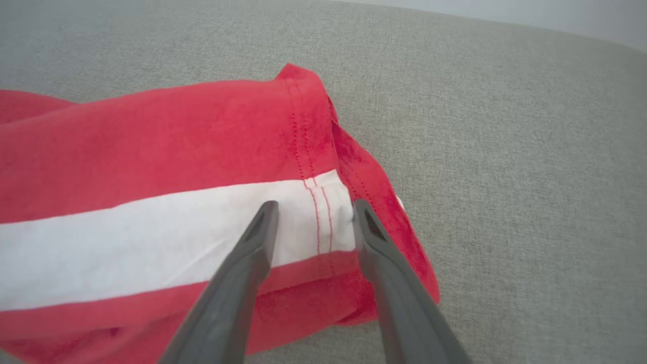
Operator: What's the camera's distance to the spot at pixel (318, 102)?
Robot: roughly 12.7 cm
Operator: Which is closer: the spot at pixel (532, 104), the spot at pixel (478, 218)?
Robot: the spot at pixel (478, 218)
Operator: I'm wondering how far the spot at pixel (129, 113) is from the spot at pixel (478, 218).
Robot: roughly 19.3 cm
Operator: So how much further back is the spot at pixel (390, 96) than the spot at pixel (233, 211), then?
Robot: roughly 7.5 cm
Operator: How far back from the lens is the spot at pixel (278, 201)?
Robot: roughly 11.1 cm
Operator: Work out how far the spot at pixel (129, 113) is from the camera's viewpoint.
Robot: roughly 11.7 cm
